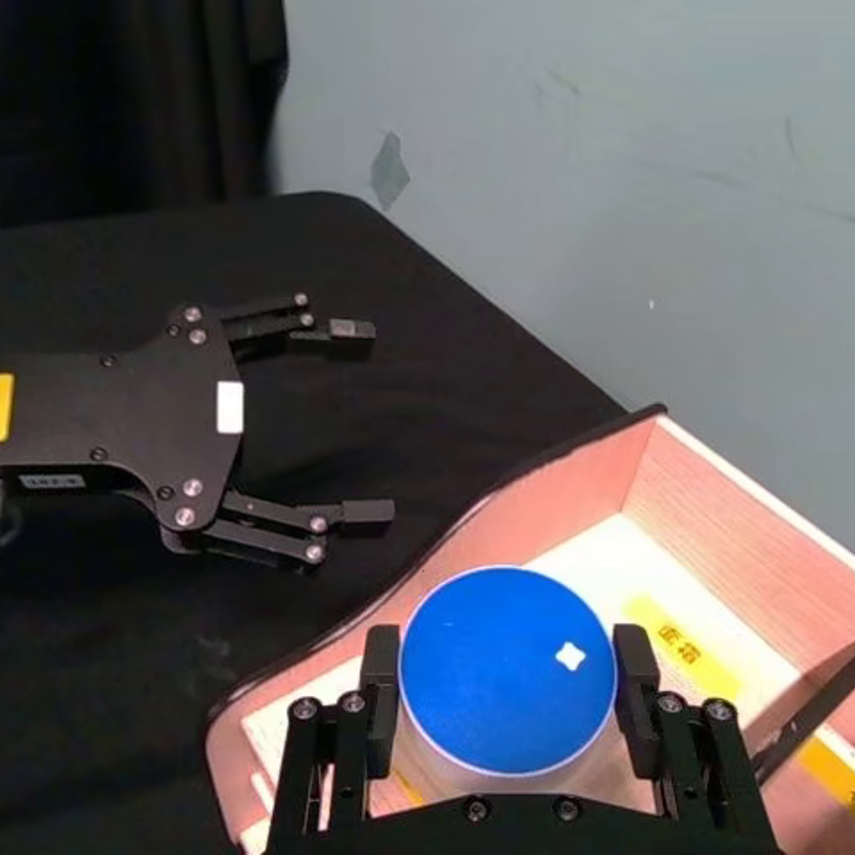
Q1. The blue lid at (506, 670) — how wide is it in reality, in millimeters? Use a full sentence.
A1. For the blue lid at (506, 670), the width is 46 millimeters.

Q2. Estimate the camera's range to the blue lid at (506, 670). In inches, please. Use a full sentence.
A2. Looking through the camera, the blue lid at (506, 670) is about 5.9 inches away.

